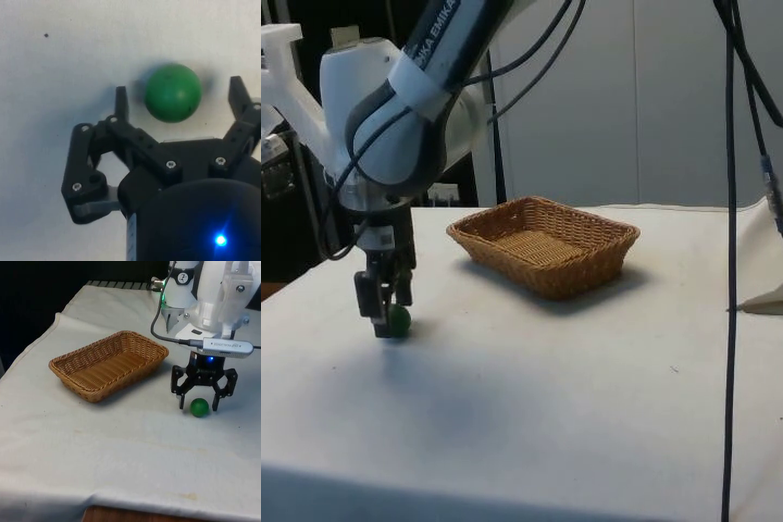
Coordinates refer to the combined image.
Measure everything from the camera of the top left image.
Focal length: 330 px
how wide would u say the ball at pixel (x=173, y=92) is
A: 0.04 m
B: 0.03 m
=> A
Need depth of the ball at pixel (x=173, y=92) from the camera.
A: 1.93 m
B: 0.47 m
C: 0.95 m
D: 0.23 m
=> D
